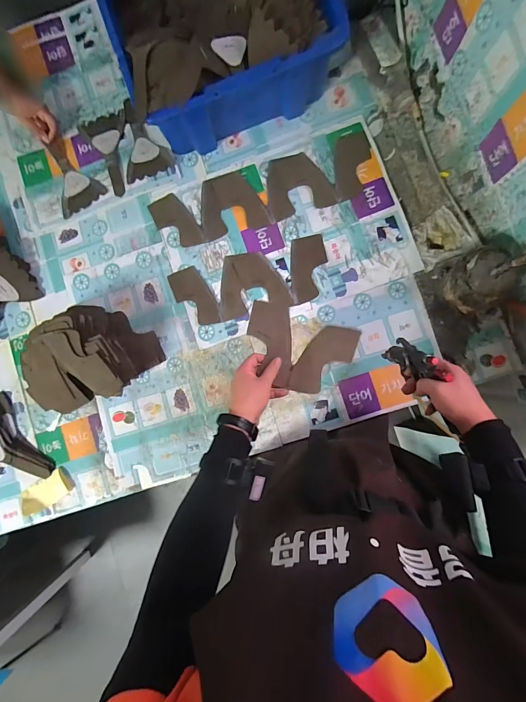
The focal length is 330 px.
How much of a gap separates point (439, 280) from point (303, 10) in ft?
1.877

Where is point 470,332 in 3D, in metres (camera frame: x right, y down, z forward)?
(0.439, -0.040, 0.692)

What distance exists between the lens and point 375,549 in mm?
278

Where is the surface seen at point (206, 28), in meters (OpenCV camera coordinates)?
(-0.109, -0.617, 0.626)

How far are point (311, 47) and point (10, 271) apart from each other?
80.8 cm

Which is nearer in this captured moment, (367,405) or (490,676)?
(490,676)

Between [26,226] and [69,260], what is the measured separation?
147mm

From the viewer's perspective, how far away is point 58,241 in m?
0.797

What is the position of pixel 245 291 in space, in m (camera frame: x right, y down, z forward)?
(-0.038, -0.134, 0.731)

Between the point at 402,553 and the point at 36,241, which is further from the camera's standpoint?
the point at 36,241

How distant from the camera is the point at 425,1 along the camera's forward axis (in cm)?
64.5

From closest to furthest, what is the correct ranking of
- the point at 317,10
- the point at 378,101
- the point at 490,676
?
the point at 490,676 → the point at 317,10 → the point at 378,101

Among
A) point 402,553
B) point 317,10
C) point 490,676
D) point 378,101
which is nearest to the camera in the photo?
point 490,676

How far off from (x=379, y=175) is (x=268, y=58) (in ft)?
1.033

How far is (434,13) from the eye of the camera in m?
0.633

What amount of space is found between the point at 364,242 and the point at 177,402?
54.5cm

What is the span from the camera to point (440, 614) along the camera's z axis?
233mm

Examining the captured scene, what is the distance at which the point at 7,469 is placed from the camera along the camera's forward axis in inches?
30.94

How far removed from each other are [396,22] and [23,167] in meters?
0.934

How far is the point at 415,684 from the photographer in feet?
0.638

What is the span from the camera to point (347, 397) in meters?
0.699

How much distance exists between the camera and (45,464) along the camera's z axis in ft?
2.515
